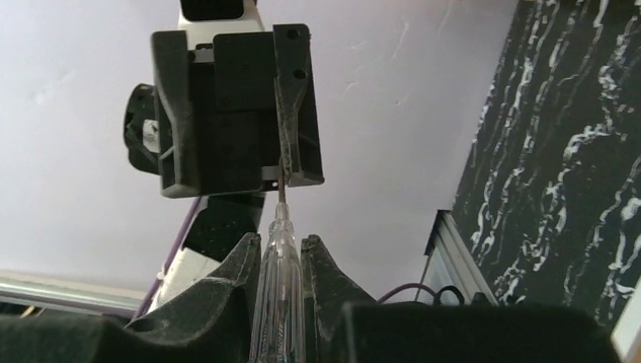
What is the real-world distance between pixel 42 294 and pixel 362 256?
24.70 inches

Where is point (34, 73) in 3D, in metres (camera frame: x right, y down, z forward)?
(-0.461, -0.174, 0.690)

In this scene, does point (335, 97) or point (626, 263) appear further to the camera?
point (335, 97)

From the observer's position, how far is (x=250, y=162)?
26.7cm

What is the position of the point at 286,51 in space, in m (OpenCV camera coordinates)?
(-0.021, -0.078, 0.264)

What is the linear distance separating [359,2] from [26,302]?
83.2 centimetres

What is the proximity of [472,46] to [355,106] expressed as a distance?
198 millimetres

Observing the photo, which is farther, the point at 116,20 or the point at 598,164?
the point at 116,20

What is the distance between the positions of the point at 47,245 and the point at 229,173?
2.397 feet

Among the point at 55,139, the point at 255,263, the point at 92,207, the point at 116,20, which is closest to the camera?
the point at 255,263

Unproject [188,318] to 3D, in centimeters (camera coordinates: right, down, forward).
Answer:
(-2.3, 2.4, 7.4)

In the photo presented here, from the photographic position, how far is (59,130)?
72.5 centimetres

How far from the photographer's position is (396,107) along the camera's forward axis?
71.7 centimetres

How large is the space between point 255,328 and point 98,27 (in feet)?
2.29

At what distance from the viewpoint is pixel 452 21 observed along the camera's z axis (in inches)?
26.27

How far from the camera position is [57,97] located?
0.70 meters

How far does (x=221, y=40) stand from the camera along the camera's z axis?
10.70 inches

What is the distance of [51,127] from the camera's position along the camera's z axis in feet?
2.37

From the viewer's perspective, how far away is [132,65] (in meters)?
0.69

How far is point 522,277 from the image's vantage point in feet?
1.65

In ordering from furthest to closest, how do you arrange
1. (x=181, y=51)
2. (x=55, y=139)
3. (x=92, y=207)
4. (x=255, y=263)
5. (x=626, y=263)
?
(x=92, y=207)
(x=55, y=139)
(x=626, y=263)
(x=181, y=51)
(x=255, y=263)

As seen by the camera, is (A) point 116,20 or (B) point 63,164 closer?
(A) point 116,20

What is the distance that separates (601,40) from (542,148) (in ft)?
0.41
